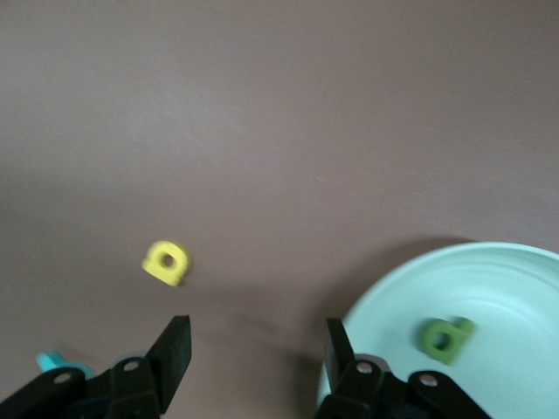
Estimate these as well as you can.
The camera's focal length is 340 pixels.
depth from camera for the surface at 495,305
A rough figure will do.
8 inches

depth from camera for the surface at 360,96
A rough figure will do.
9 inches

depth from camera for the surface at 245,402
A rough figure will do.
9 inches

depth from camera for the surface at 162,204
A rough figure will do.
9 inches

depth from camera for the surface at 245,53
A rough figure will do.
9 inches

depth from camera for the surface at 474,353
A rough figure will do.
9 inches

